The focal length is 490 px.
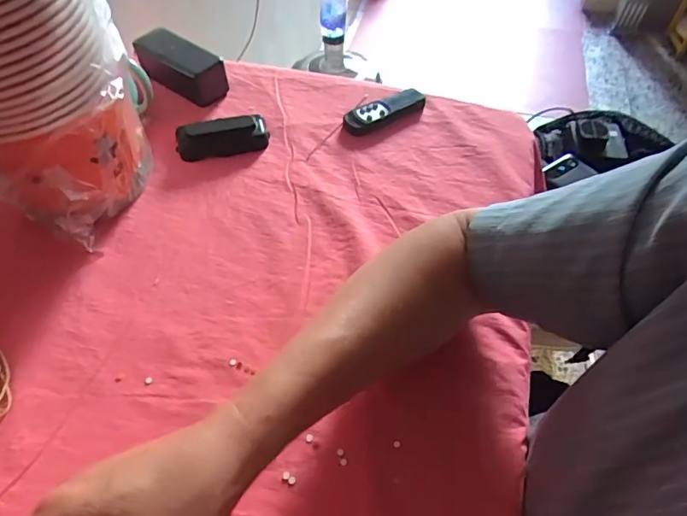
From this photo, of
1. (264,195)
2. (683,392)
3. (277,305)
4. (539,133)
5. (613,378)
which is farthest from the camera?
(539,133)

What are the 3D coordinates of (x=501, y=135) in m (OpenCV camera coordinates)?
(0.201, -0.156, 0.623)

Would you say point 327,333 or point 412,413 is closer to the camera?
point 327,333

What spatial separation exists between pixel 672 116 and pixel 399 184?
2.005m

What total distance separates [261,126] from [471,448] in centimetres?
43.1

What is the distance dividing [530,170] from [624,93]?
197.0 centimetres

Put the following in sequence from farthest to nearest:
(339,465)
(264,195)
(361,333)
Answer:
(264,195), (339,465), (361,333)

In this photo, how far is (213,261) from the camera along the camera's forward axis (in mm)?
497

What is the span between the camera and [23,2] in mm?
355

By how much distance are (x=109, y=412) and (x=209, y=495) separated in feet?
0.654

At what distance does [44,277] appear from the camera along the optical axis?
474 mm

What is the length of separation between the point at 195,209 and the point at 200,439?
12.68 inches

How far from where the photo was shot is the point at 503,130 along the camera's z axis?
24.73 inches

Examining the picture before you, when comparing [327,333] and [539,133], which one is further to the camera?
[539,133]

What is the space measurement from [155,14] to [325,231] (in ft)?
2.652

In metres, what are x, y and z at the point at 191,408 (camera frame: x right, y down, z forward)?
(-0.126, 0.125, 0.407)

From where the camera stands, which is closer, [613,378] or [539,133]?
[613,378]

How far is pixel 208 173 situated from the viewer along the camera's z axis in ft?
1.927

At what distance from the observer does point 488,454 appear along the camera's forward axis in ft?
1.280

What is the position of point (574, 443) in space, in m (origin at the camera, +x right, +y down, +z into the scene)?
(0.146, 0.117, 0.308)

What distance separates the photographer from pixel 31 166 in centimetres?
45.0

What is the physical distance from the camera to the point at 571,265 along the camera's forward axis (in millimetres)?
306

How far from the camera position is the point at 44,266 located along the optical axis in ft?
1.565
